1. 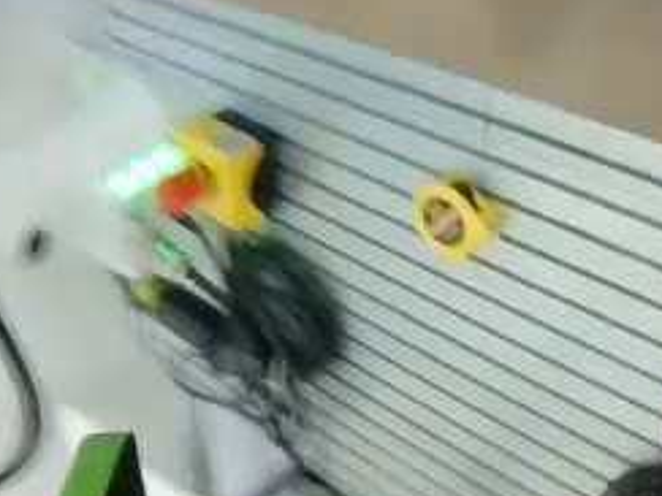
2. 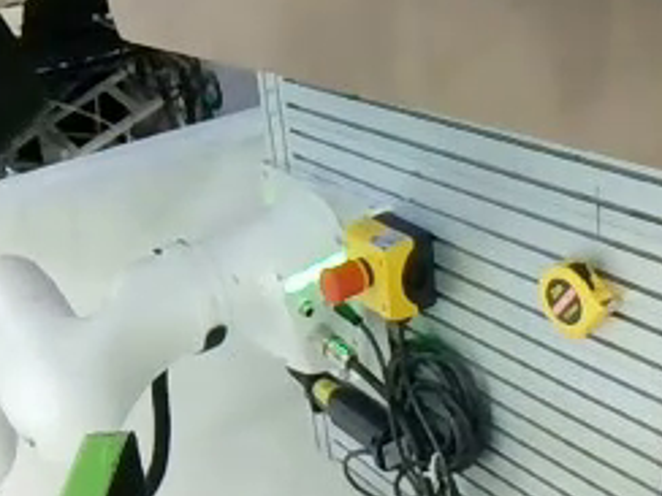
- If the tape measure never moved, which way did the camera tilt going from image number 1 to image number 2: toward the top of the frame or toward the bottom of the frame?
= toward the top of the frame
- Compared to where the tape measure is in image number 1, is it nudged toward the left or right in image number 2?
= right
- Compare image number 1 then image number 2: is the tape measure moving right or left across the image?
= right
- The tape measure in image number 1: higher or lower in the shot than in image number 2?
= higher
